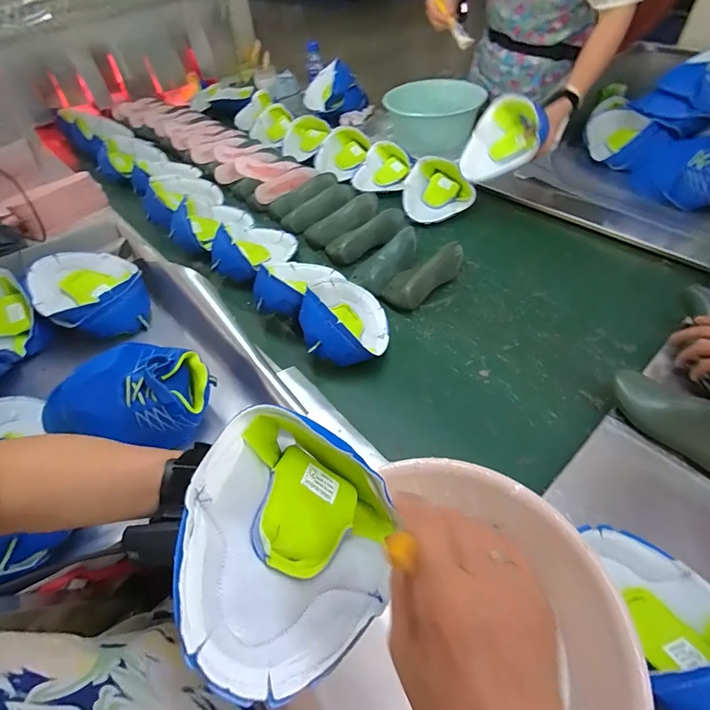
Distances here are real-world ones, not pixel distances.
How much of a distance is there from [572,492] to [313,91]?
1.637 metres

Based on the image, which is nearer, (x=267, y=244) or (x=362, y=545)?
(x=362, y=545)

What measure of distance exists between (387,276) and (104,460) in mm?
640

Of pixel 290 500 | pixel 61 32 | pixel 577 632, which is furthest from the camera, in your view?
pixel 61 32

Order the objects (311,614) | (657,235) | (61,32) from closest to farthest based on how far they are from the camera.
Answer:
(311,614) < (657,235) < (61,32)

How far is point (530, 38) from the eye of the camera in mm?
1123

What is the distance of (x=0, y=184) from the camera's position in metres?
1.301

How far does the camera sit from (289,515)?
315 mm

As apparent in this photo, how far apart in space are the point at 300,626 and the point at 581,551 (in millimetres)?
274

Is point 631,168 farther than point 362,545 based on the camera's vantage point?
Yes

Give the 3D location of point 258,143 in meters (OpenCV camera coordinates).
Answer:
(-0.324, -0.712, 1.349)

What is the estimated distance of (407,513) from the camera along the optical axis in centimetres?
22.5

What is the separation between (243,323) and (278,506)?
2.034 feet

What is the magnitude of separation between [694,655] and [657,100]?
1.226 meters

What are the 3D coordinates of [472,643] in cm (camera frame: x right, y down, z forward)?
(5.4, 13.4, 18.6)

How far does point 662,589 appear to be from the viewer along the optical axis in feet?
1.484

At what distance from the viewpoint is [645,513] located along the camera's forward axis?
520mm

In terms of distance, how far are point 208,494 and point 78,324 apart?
61.5 centimetres

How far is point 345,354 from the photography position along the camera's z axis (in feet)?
2.308

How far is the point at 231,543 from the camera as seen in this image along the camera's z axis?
288 millimetres

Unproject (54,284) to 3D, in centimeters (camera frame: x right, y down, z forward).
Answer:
(-57.5, -13.5, 76.8)

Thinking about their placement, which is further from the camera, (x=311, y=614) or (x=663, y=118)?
(x=663, y=118)

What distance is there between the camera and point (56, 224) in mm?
1130
